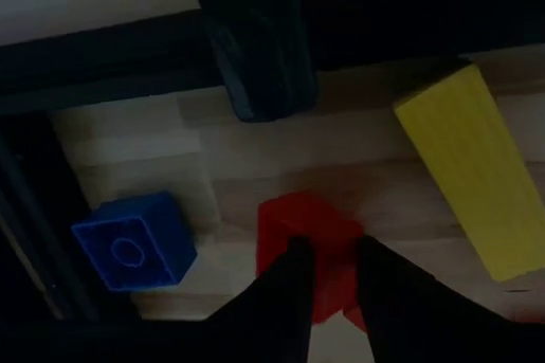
Would a line sliding down from the top of the photo reach the long yellow block located at (479, 168) before the small blue block located at (132, 252)?
yes

To crop this photo so the small blue block located at (132, 252) is cut out but the long yellow block located at (479, 168) stays in, which side should be trimmed: right or left?
left

If the image were flipped only top to bottom, which side of the small blue block located at (132, 252) would the long yellow block located at (479, 168) be on, left or right?
right

